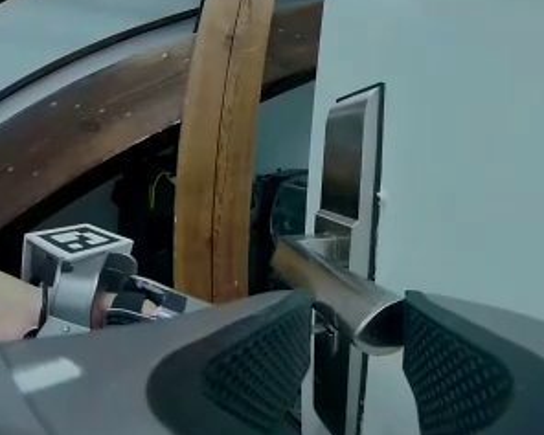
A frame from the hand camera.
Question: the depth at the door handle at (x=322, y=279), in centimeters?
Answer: 13.6 cm

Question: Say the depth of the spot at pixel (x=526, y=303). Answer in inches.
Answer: 3.3 in

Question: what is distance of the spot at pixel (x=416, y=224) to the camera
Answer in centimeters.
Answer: 14.8 cm

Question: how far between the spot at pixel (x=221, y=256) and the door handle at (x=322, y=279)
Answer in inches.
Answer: 20.2 in

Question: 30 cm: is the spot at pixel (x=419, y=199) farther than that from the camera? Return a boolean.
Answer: false

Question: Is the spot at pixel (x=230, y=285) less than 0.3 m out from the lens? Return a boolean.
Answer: false

